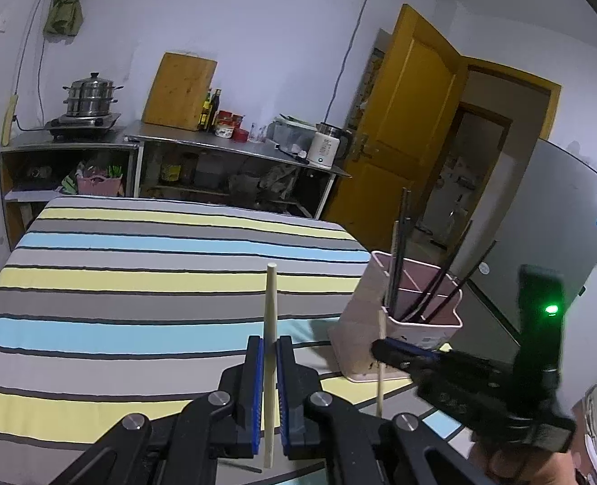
What distance separates the surface at (86, 401) from the camera (inches)? Reply in plain English.
6.8 inches.

Report the point-to-point distance between the surface at (165, 60) and the surface at (179, 387). Answer in inches. Reply in plain English.
Around 64.2 inches.

From where the camera sits, does the surface at (451, 140) lie nearer than the surface at (279, 309)? Reply YES or NO.
NO

What depth does the camera see the surface at (236, 61) at (inches)? Reply in plain English.
53.5 inches from the camera.

